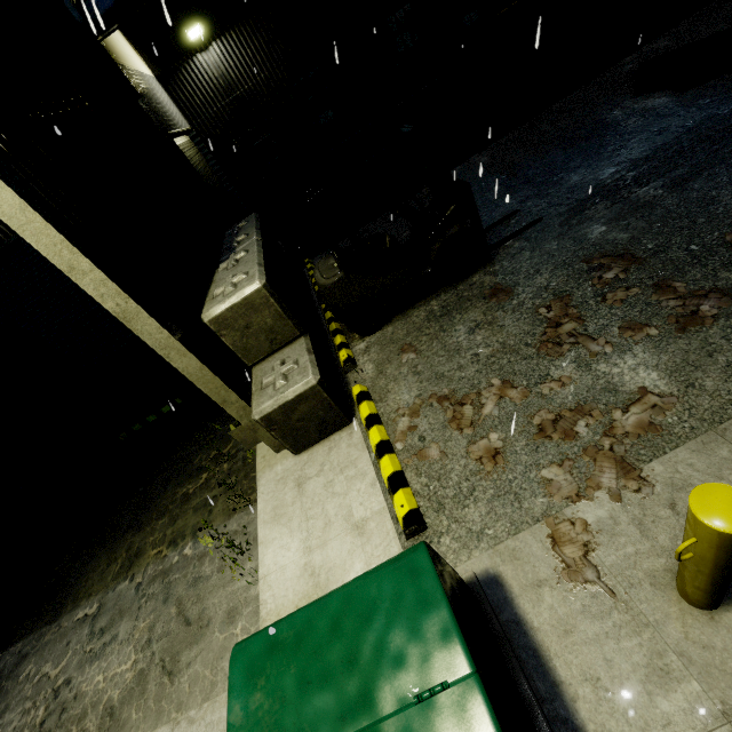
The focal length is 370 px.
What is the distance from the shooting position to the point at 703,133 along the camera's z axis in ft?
17.9

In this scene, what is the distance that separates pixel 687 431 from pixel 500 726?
2690 mm

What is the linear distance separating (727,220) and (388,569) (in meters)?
5.32

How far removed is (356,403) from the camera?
4.95 metres

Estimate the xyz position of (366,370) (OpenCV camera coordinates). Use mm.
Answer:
(8, 59, 5430)

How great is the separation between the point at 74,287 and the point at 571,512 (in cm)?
1109

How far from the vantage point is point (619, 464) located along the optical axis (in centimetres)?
302

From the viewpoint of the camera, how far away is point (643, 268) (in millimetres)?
4281

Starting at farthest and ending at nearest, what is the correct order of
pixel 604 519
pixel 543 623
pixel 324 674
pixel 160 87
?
pixel 160 87
pixel 604 519
pixel 543 623
pixel 324 674

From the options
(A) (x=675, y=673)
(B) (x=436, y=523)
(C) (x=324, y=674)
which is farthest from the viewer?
(B) (x=436, y=523)

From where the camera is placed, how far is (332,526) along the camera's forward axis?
401cm

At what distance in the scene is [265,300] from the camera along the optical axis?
4699 mm

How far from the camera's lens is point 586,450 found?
3.22 meters

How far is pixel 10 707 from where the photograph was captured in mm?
4875

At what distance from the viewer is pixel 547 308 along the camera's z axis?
4566mm

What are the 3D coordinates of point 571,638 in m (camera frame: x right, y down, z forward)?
(1.31, 1.75, 2.34)

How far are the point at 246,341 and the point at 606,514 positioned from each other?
431 centimetres

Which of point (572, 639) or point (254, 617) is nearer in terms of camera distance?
point (572, 639)

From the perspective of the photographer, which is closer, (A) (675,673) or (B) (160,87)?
(A) (675,673)

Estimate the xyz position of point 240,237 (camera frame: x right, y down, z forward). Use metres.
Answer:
(-2.22, -2.28, 6.48)

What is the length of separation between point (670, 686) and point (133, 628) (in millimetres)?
5759

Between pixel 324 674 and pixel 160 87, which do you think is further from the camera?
pixel 160 87

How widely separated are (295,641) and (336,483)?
2.33 metres
